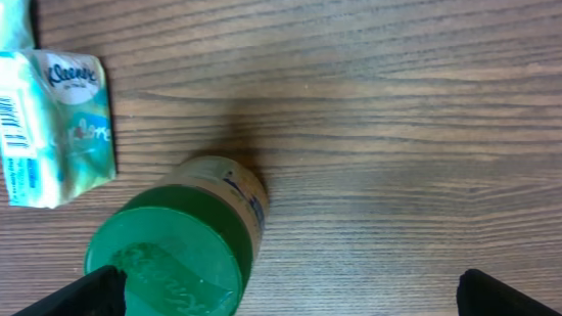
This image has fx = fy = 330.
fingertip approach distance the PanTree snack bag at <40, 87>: 79mm.
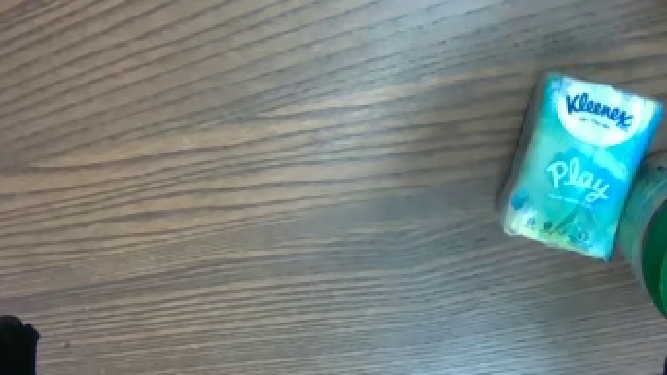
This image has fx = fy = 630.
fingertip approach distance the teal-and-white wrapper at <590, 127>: 169mm.
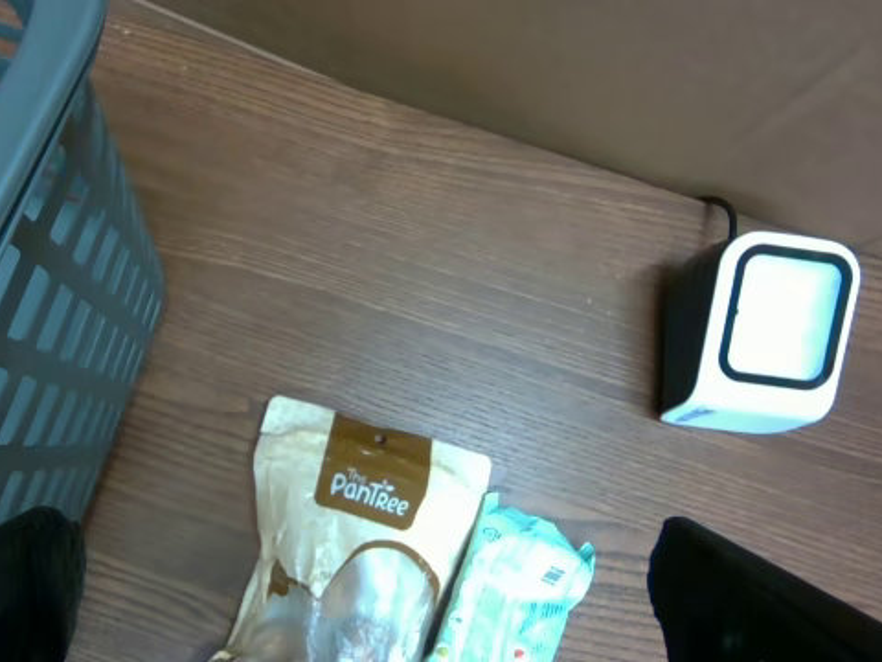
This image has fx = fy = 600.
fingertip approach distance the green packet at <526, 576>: 198mm.
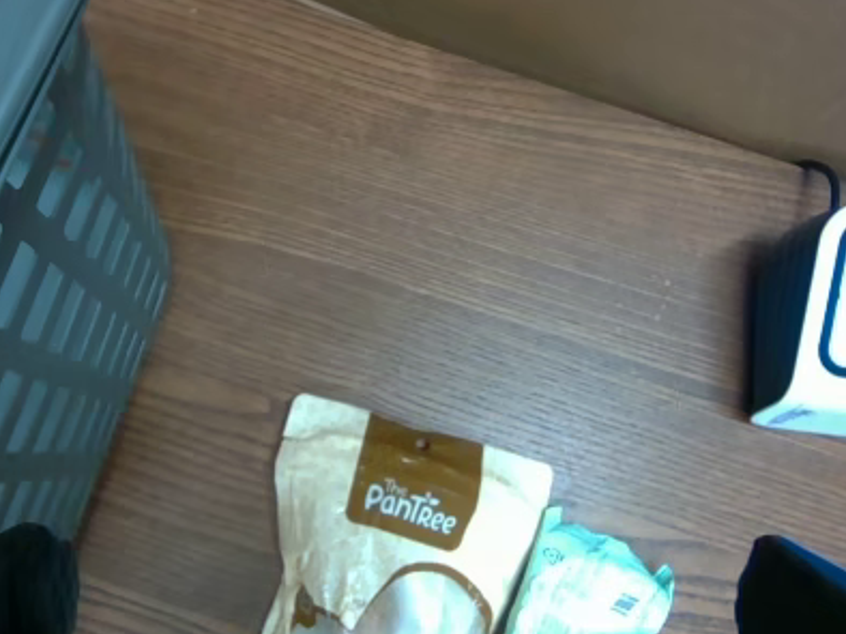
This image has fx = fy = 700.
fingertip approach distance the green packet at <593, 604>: 198mm.
